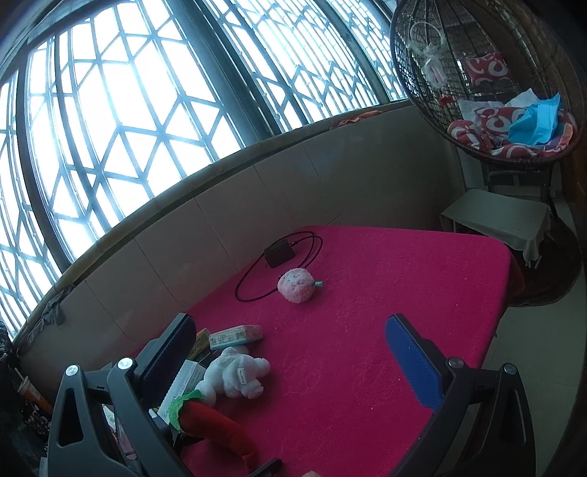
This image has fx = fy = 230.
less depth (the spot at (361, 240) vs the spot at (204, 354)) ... the spot at (204, 354)
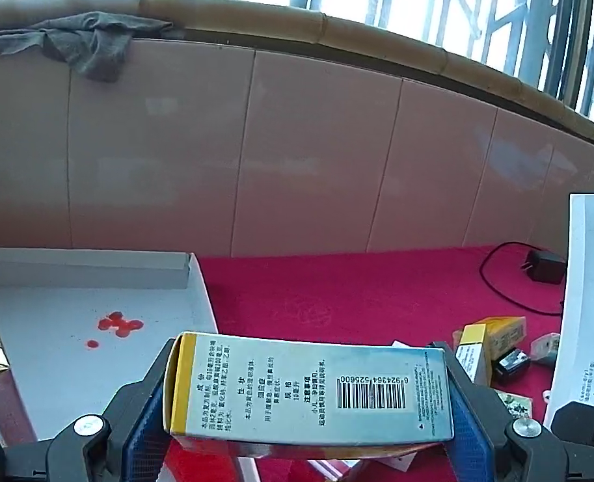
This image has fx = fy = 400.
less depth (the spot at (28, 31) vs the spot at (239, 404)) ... the spot at (239, 404)
